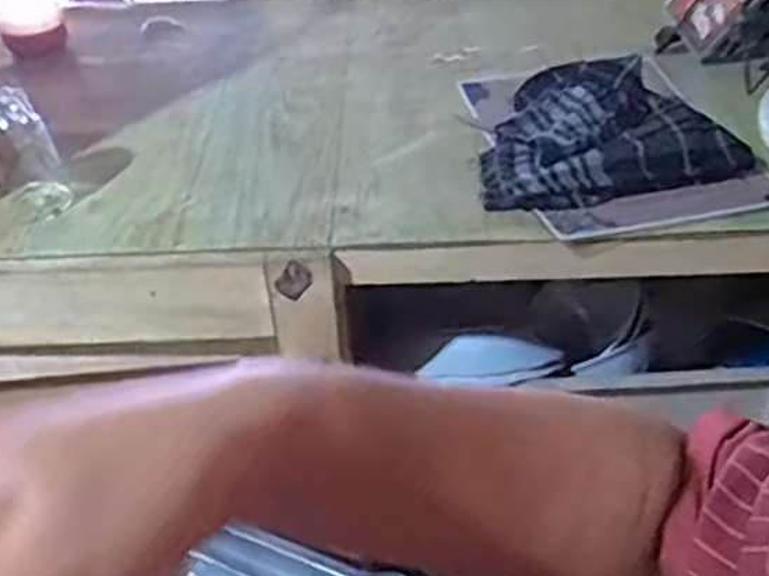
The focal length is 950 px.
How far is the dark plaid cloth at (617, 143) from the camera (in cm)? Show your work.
Endpoints: (481, 197), (747, 146)
Physical size: about 23.1 cm
Size in pixels = sqrt((747 - 481)^2 + (197 - 146)^2) = 271 px
Distance from the camera = focal length * physical size / size in pixels = 950 * 23.1 / 271 = 81.0 cm
